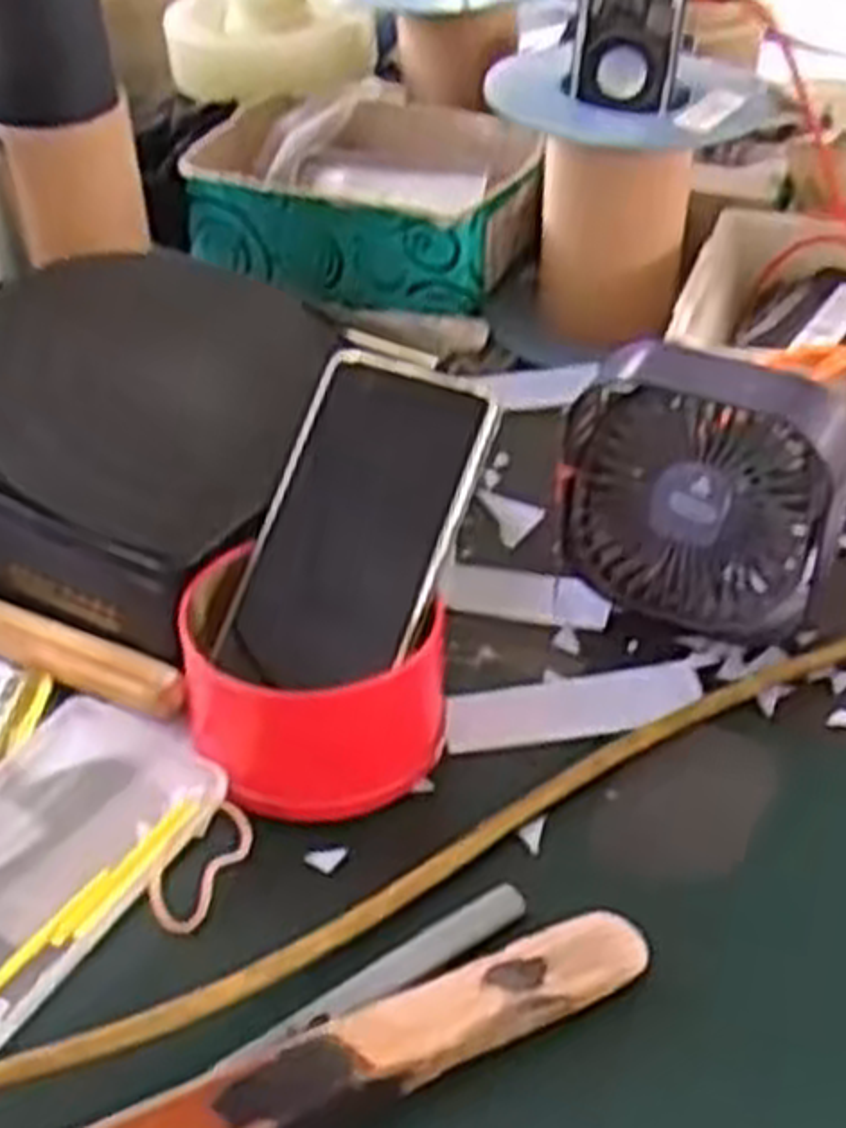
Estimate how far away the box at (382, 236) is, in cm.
90.3
